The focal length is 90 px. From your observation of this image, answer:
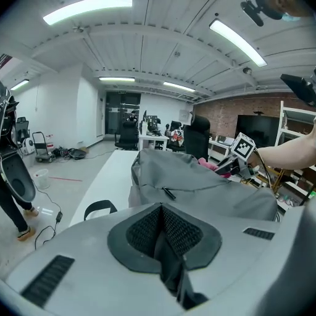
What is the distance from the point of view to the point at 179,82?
2.960 metres

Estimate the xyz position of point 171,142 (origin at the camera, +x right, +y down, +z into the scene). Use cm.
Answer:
(39.6, -45.1, 263.1)

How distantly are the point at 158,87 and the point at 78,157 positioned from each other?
399.6 centimetres

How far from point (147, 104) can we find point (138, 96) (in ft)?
2.324

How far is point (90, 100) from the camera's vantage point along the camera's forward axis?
2729mm

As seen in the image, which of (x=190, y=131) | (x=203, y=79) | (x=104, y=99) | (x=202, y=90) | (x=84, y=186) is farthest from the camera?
(x=104, y=99)

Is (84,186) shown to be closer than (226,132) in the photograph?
Yes

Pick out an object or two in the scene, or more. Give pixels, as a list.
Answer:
- dark strap (171, 269)

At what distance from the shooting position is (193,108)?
4.834 metres

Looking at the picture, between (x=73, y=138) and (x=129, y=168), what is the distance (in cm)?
305.3

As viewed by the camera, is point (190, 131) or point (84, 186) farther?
point (84, 186)

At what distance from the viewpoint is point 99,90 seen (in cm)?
317.4

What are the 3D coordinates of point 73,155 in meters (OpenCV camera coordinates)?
(-2.332, -0.058, 2.070)

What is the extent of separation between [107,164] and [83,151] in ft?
8.734

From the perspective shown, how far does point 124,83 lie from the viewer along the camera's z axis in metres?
3.262

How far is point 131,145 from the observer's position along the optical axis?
94.00 inches

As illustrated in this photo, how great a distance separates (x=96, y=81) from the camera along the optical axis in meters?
2.689

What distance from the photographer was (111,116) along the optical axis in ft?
14.939
